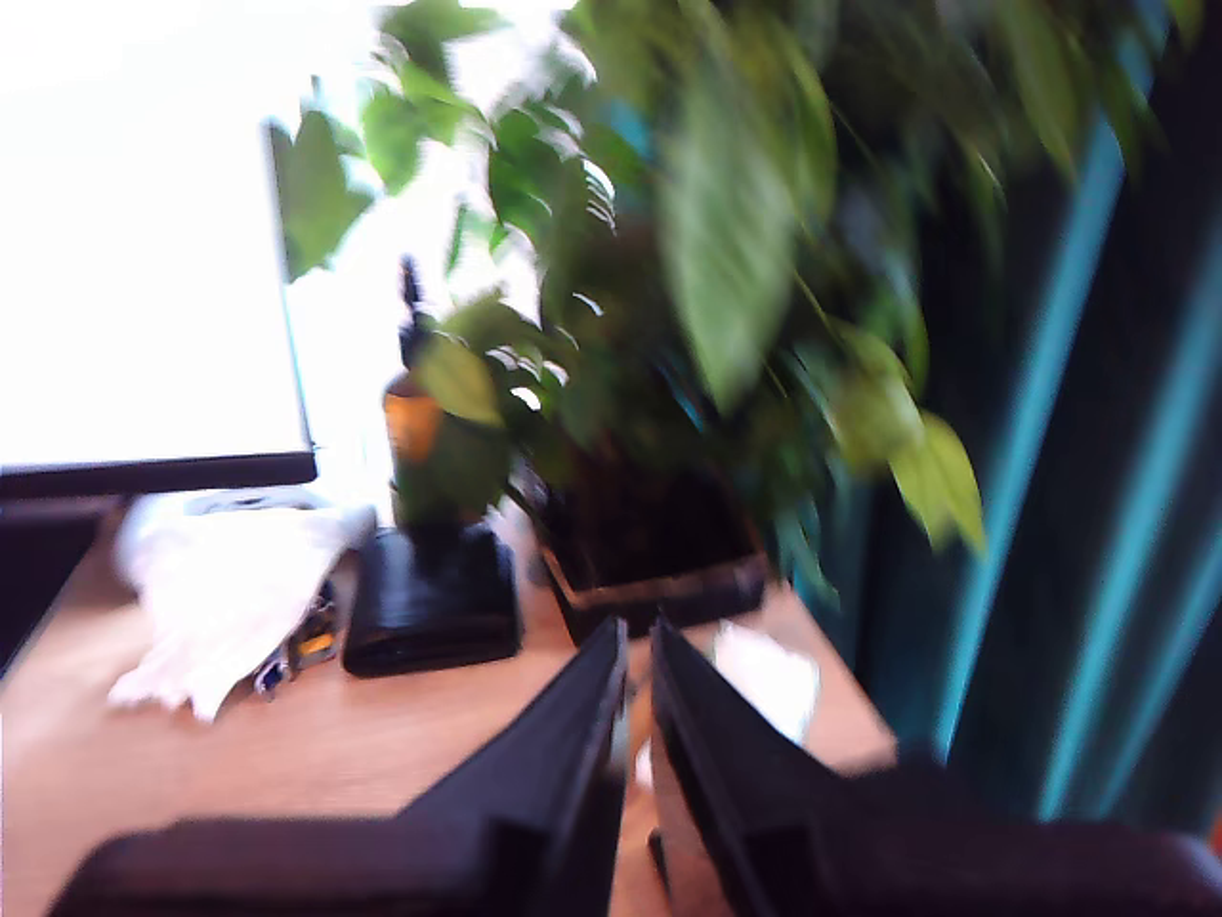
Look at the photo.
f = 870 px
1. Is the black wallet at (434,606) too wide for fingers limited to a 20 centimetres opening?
No
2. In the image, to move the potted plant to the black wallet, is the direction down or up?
Down
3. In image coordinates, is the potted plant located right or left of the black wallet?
Right
